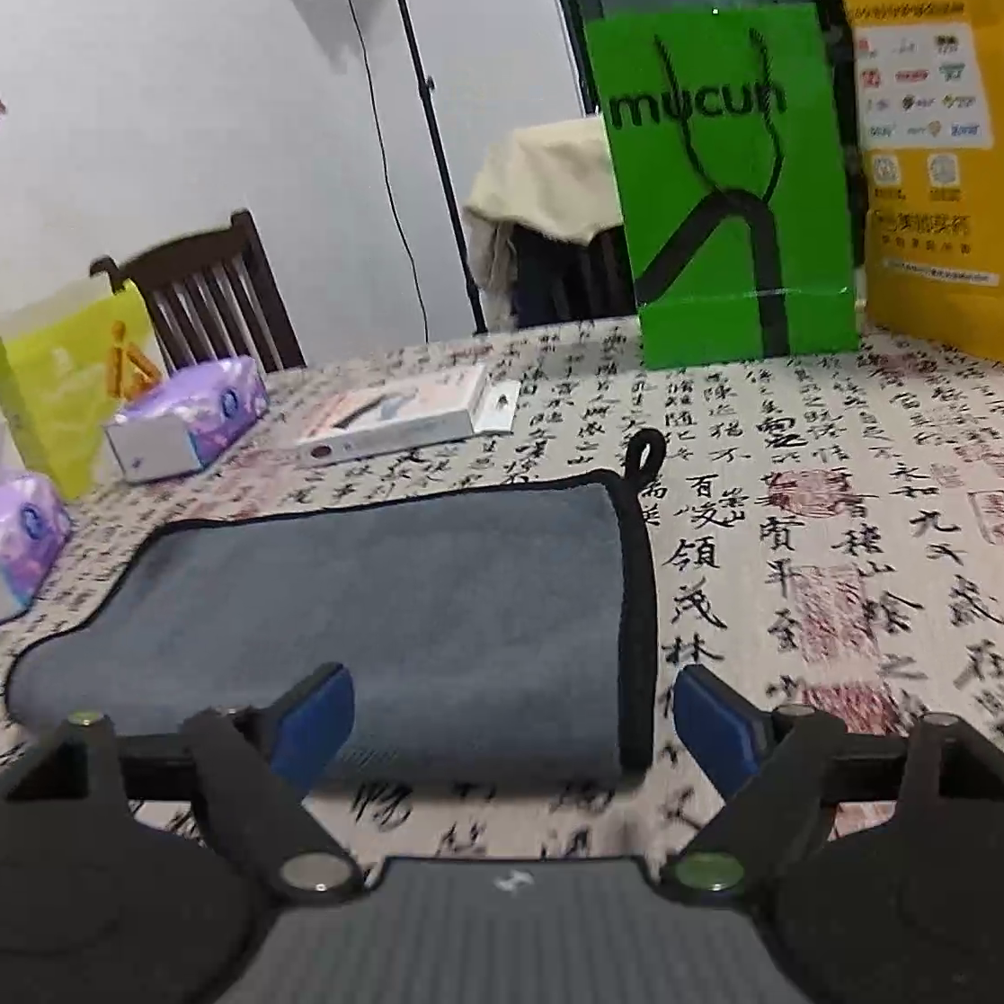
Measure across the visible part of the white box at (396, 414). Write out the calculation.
True size ≈ 16.6 cm
Opposite edges: (302, 431), (519, 393)
Apparent size = sqrt((519 - 302)^2 + (431 - 393)^2) = 220 px
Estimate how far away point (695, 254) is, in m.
0.449
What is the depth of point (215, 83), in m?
1.057
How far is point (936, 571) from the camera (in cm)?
23.3
